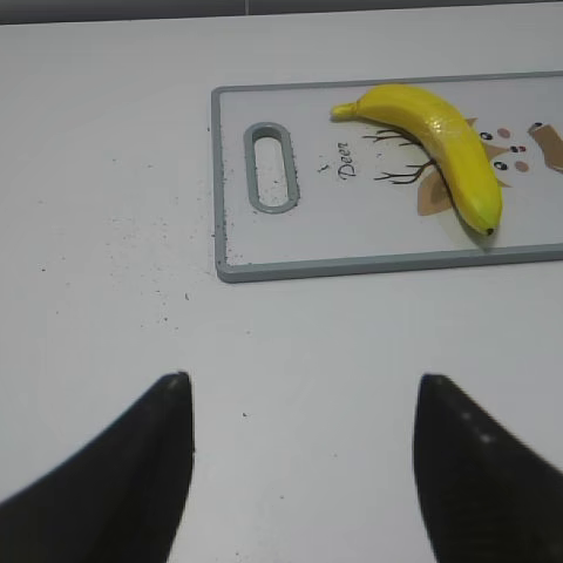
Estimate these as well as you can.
Prompt: Pushing it toward the image centre, which direction does the banana go: right or left?
Response: left

Prompt: If x were measured rightward from the left edge, which of the banana and the image centre would have the higher x, the object or the centre?
Response: the object

